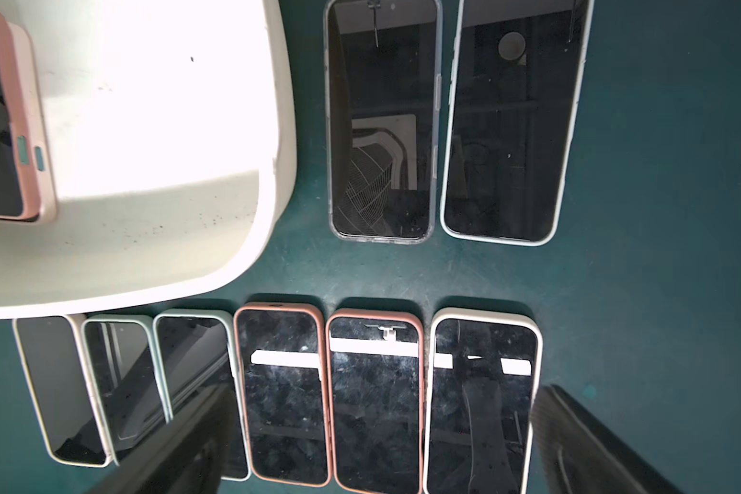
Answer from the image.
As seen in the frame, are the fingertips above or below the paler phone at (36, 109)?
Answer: Below.
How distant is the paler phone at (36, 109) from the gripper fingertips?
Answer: 350 mm.
